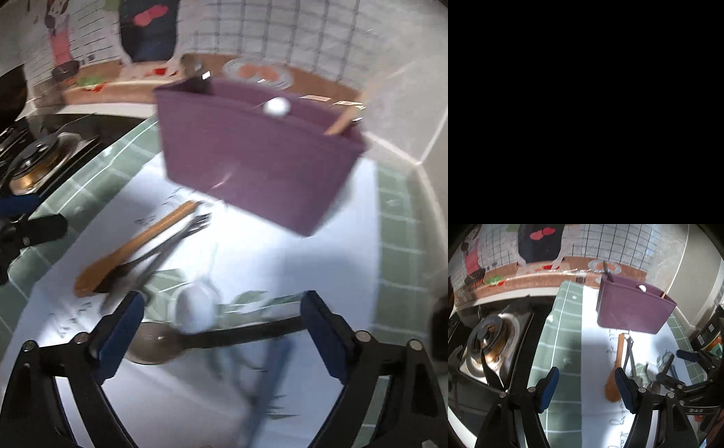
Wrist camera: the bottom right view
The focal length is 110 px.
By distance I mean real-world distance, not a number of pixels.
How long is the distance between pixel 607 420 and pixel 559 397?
80mm

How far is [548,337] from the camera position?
0.639 ft

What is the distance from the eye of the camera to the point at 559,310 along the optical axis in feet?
0.785

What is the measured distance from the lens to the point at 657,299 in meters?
0.169

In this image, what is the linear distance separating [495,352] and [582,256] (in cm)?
36.2

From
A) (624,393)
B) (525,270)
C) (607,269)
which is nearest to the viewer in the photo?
(624,393)

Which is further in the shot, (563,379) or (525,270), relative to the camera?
(525,270)

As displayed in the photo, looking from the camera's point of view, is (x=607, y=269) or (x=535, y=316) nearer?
(x=607, y=269)

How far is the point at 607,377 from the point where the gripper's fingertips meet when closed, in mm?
62

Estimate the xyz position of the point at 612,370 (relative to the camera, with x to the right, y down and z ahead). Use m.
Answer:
(0.047, 0.055, 0.182)

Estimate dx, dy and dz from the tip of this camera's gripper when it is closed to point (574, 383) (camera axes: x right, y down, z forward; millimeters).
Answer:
(-18, 33, 27)

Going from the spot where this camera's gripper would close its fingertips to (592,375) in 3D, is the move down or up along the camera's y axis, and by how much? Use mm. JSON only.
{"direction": "down", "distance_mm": 24}

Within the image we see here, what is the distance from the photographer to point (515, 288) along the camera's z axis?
0.319 metres

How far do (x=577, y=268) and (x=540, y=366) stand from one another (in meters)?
0.329

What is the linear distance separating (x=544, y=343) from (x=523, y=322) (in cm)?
8.6

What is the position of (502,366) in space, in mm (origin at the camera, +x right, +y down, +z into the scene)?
(-153, 47, 143)

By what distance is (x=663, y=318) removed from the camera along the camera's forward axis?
0.210 meters

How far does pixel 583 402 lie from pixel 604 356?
0.309 ft

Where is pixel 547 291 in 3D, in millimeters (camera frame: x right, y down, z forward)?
(-134, -166, 317)

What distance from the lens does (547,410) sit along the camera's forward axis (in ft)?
0.384

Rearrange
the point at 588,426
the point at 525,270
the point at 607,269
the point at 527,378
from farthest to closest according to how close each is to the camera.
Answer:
the point at 525,270
the point at 607,269
the point at 527,378
the point at 588,426

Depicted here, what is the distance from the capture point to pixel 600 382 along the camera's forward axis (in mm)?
166

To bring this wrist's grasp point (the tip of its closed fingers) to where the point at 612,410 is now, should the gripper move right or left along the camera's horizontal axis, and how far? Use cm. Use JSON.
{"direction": "right", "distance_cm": 4.0}

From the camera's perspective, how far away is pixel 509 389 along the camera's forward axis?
0.127 meters

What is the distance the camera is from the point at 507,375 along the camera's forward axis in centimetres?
13.4

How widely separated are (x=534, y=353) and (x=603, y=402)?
0.471 feet

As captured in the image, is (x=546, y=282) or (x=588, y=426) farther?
(x=546, y=282)
